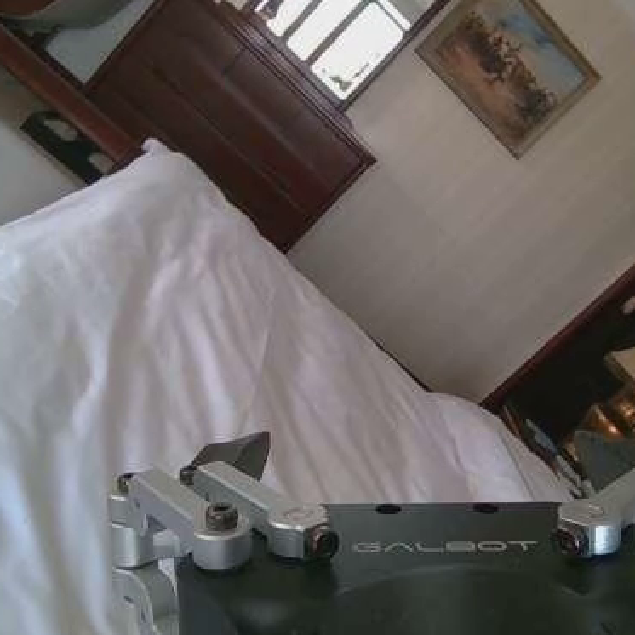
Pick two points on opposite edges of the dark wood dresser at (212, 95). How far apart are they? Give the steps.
Actual span ≈ 114.0 cm
Opposite edges: (133, 29), (336, 198)
Span in pixels = √((336 − 133)² + (198 − 29)²) = 264 px
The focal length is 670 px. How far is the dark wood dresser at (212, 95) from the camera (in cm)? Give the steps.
Distance from the camera = focal length × actual span ÷ span in pixels = 670 × 114.0 ÷ 264 = 289.3 cm
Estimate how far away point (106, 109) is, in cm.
297.2
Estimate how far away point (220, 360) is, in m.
1.019
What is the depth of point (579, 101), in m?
3.592
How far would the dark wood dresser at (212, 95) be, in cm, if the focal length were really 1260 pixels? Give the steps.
Distance from the camera = focal length × actual span ÷ span in pixels = 1260 × 114.0 ÷ 264 = 544.1 cm
